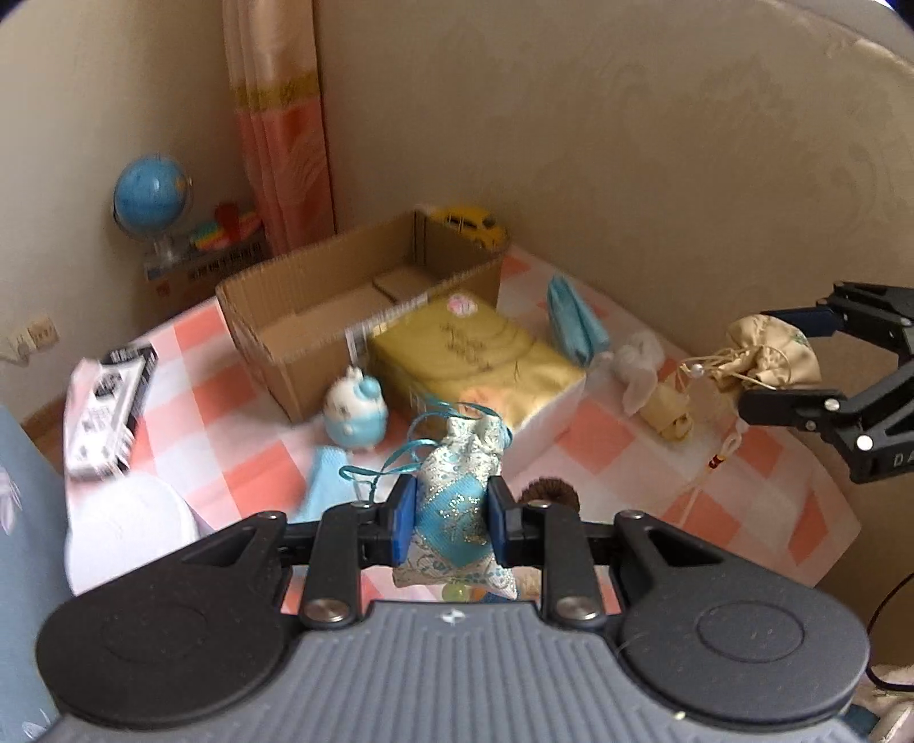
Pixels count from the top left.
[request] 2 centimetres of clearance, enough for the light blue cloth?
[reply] no
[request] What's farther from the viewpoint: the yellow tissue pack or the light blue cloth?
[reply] the light blue cloth
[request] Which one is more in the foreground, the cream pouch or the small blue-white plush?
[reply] the cream pouch
